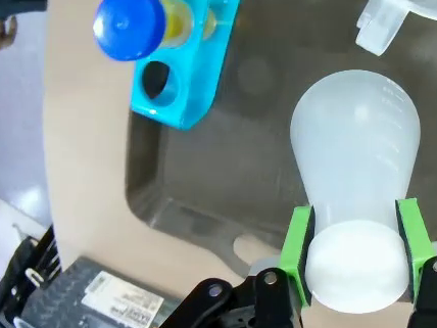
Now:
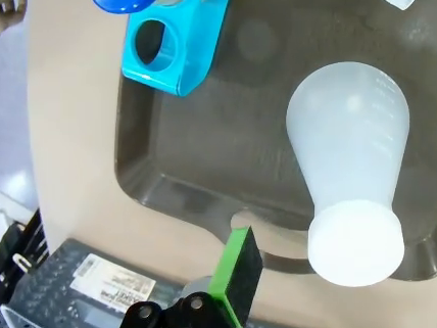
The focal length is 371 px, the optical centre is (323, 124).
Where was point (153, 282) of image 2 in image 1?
[161, 299]
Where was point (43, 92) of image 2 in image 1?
[57, 119]
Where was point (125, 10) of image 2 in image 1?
[129, 58]
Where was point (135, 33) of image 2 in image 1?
[141, 72]
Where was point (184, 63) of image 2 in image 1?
[187, 99]
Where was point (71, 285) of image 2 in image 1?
[83, 300]
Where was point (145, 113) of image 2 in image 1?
[153, 142]
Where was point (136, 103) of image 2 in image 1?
[145, 133]
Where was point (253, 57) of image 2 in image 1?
[253, 91]
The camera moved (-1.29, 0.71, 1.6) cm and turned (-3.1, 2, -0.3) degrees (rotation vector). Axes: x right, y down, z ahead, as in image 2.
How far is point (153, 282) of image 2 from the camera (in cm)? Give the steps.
Same point in image 1: (161, 299)
Lens distortion: too large to triangulate
Estimated depth ≈ 34.2 cm
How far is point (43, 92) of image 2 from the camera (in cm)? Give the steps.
Same point in image 1: (57, 119)
Lens distortion: too large to triangulate
Estimated depth ≈ 27.0 cm
